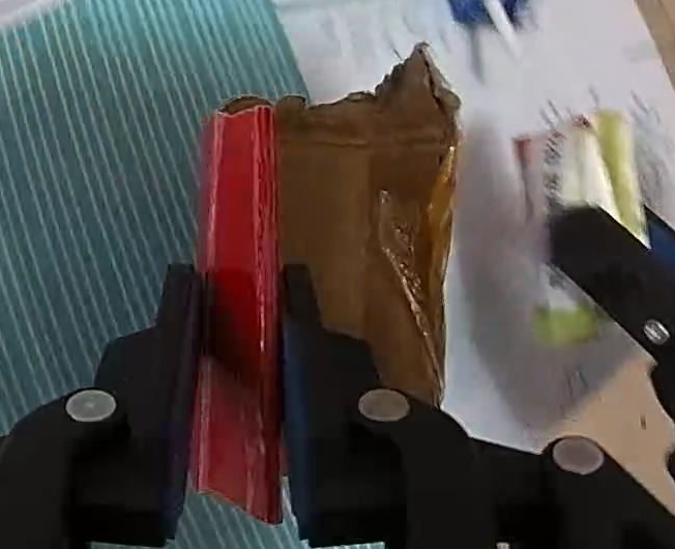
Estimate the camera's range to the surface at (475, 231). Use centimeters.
Looks like 25.5 cm.

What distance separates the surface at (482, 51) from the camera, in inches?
The surface at (482, 51) sits about 10.6 in away.

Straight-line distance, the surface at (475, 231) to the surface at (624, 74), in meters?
0.158 m

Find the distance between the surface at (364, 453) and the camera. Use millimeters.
It's 78 mm away.

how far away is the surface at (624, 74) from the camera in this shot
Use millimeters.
That's 324 mm.

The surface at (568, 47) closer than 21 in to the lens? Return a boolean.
True

